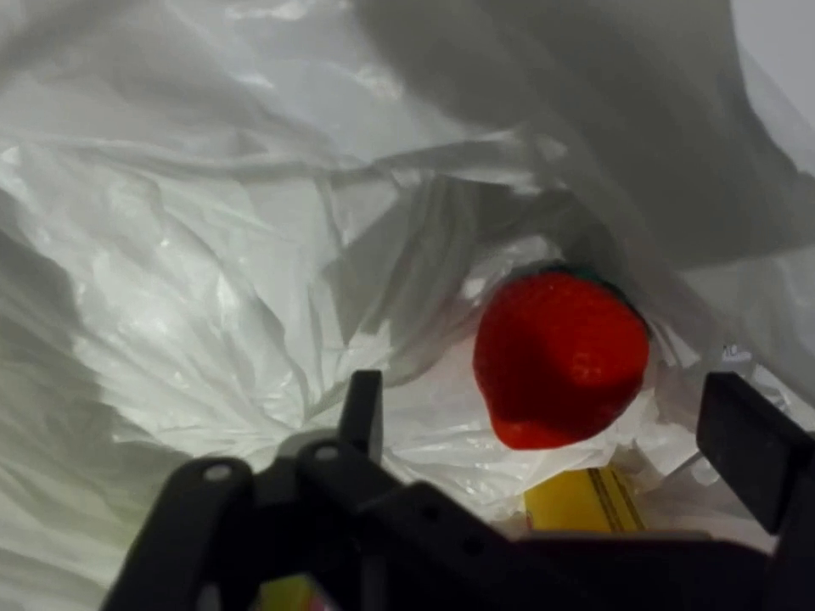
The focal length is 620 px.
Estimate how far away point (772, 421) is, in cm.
13.1
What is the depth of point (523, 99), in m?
0.138
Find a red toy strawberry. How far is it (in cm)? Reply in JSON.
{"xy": [562, 346], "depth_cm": 15.3}
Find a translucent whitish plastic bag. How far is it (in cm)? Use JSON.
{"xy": [199, 223], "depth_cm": 15.9}
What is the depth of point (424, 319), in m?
0.179
